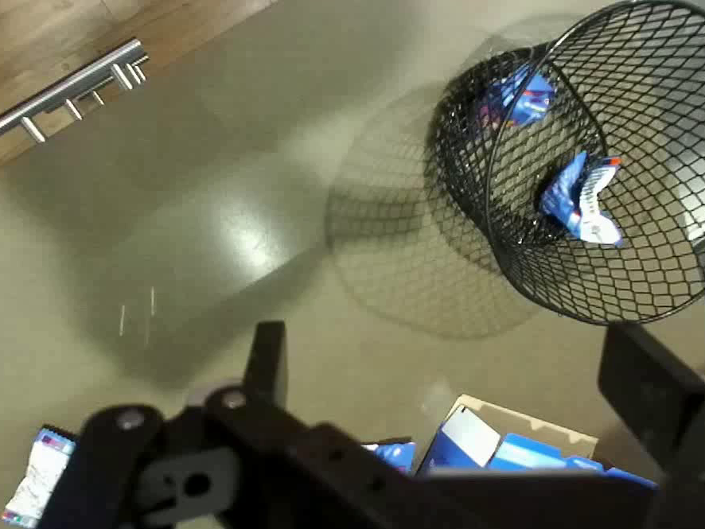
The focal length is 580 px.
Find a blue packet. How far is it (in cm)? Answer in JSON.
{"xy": [570, 201], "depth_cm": 40.5}
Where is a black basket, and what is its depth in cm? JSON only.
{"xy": [662, 104], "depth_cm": 43.6}
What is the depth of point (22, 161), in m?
0.33
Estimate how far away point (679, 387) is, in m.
0.13
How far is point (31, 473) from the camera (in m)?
0.39
